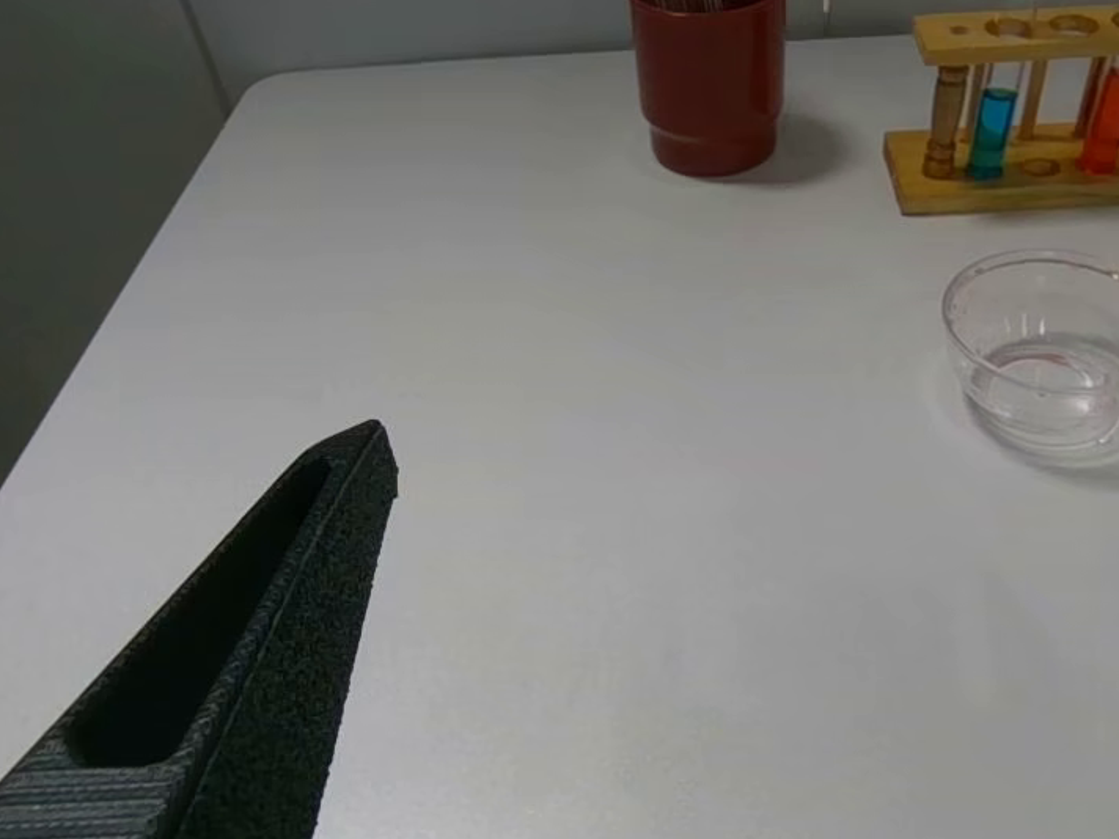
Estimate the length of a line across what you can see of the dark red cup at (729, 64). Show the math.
True size ≈ 7.4 cm
Edges: (638, 75), (784, 58)
Size in pixels = sqrt((784 - 638)^2 + (75 - 58)^2) = 147 px
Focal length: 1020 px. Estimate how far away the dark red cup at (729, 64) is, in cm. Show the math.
Distance = focal length * true size / size in pixels = 1020 * 7.4 / 147 = 51.3 cm
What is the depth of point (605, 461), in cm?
39.9
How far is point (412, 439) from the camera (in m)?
0.413
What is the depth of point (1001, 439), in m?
0.395
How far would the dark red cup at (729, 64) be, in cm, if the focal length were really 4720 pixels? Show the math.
Distance = focal length * true size / size in pixels = 4720 * 7.4 / 147 = 237.6 cm
